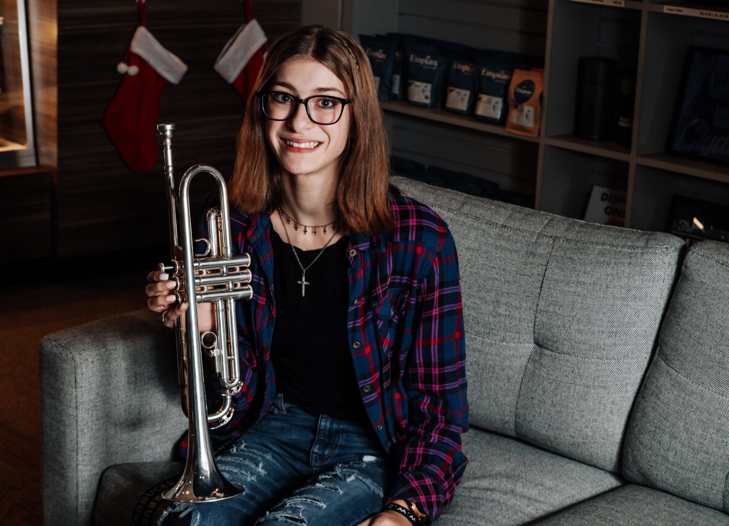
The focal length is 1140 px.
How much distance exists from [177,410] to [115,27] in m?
2.57

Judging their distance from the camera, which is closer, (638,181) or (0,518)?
(0,518)

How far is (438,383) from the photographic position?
1.97m

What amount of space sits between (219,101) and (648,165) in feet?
6.34

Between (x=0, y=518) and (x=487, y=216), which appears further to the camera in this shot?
(x=0, y=518)

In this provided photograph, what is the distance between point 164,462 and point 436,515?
0.60 metres

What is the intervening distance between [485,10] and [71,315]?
2.02m

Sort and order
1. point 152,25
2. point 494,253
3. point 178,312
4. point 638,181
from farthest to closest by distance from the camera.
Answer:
point 152,25
point 638,181
point 494,253
point 178,312

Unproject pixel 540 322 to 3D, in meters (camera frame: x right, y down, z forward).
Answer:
(0.34, 0.11, 2.17)

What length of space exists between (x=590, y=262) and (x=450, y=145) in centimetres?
268

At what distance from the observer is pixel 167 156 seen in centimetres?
177

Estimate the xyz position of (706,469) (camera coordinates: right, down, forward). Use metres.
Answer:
(0.59, 0.36, 1.97)

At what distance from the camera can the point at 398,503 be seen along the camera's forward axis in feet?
6.05

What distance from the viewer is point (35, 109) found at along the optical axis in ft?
14.7

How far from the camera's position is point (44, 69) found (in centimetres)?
437

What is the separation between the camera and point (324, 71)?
1.91m

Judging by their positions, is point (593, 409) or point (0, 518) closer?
point (593, 409)

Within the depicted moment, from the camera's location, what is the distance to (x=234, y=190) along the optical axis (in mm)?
2055

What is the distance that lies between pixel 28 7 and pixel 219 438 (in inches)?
112

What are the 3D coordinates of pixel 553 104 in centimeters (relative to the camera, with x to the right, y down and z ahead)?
(67, -56, 402)

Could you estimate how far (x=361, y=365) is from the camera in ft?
6.38

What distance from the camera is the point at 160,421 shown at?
2215 millimetres

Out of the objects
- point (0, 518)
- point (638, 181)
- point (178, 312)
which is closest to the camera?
point (178, 312)
